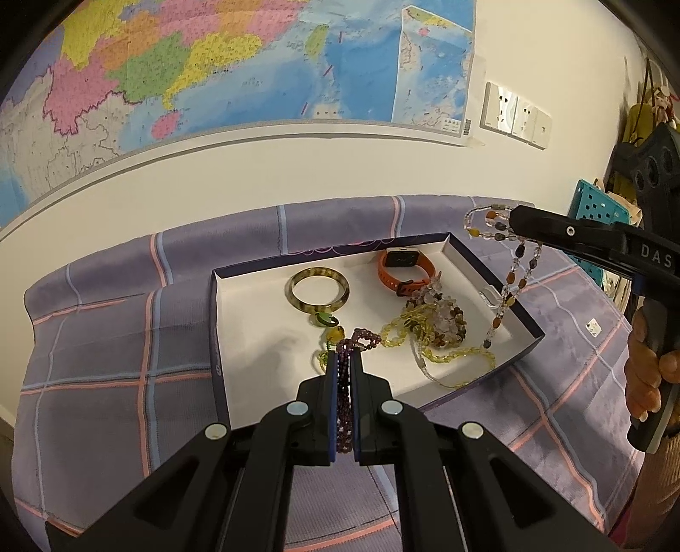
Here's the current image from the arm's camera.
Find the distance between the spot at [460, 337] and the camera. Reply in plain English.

About 23.3 centimetres.

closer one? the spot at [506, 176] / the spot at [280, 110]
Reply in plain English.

The spot at [280, 110] is closest.

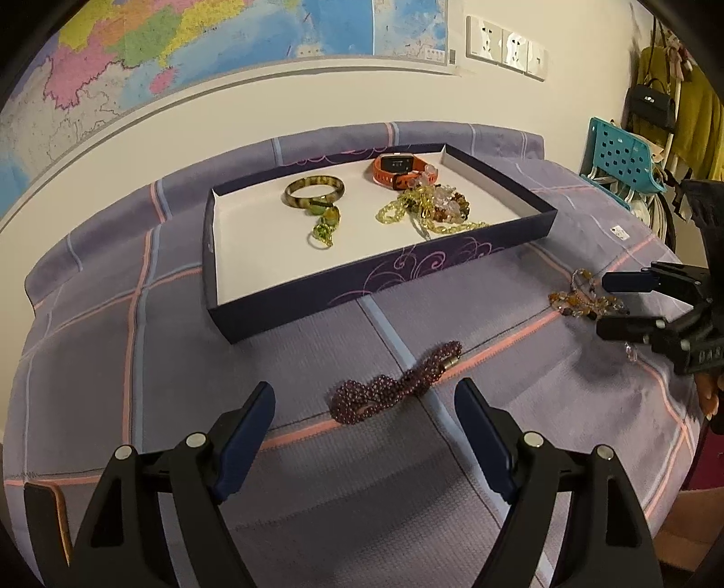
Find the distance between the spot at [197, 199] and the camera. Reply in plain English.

About 29.2 centimetres.

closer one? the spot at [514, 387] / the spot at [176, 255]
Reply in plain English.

The spot at [514, 387] is closest.

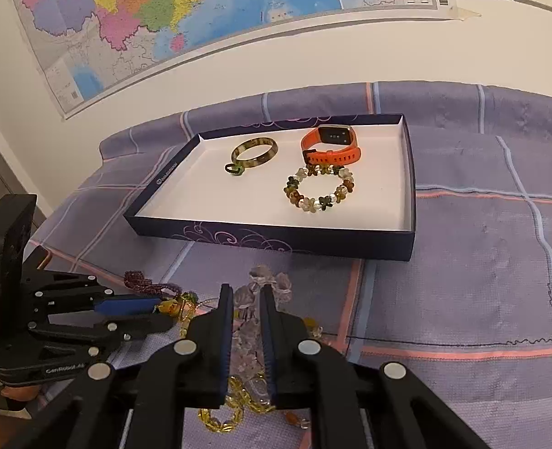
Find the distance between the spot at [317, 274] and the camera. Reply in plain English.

About 20.9 centimetres.

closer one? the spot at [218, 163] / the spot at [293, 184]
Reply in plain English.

The spot at [293, 184] is closest.

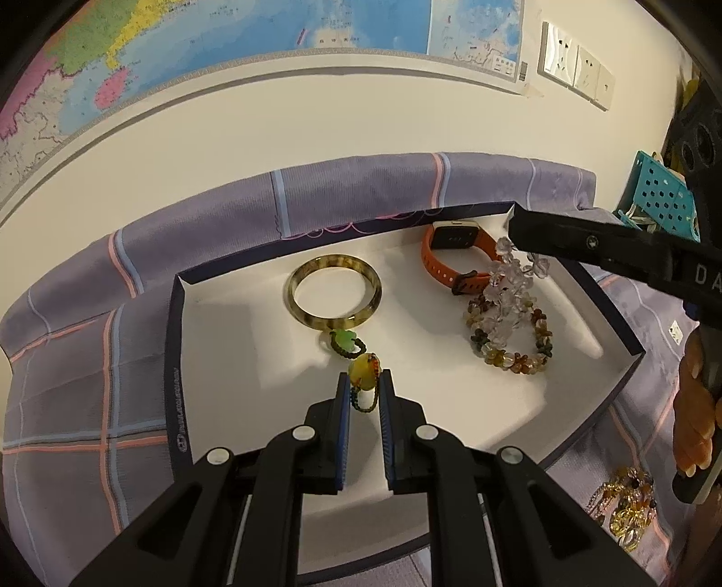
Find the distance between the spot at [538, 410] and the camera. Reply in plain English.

About 13.8 centimetres.

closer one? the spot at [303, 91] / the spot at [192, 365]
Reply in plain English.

The spot at [192, 365] is closest.

